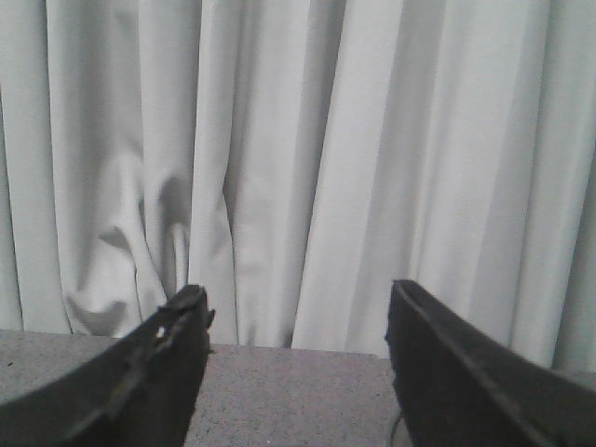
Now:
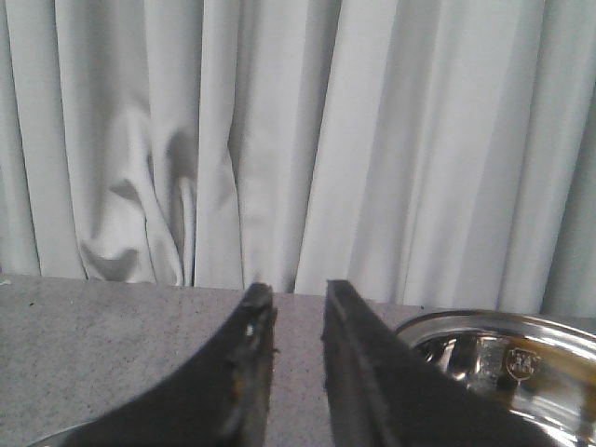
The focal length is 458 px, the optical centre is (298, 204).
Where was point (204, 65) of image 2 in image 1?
[199, 110]
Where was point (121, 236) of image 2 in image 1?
[109, 287]
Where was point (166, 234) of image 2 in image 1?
[156, 284]
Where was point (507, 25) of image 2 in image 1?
[507, 69]
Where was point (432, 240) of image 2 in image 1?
[438, 289]
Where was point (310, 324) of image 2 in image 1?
[310, 383]
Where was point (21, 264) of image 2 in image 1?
[4, 320]
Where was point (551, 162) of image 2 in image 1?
[558, 207]
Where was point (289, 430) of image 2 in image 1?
out of view
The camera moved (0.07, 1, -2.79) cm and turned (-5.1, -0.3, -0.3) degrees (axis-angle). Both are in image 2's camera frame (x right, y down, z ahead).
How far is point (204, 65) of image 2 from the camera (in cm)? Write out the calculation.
Same point in image 1: (199, 110)
Lens distortion: small
Corrected for the turn = (199, 110) rotated by (5.1, 0.3, 0.3) degrees = (200, 66)
Disparity in x = 200 - 204 = -4 px, too small to triangulate
Depth ≈ 61.8 cm
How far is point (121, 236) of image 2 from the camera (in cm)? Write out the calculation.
Same point in image 1: (109, 287)
Lens distortion: small
Corrected for the turn = (109, 287) rotated by (5.1, 0.3, 0.3) degrees = (114, 244)
Disparity in y = 244 - 236 = 8 px, too small to triangulate
Depth ≈ 68.7 cm
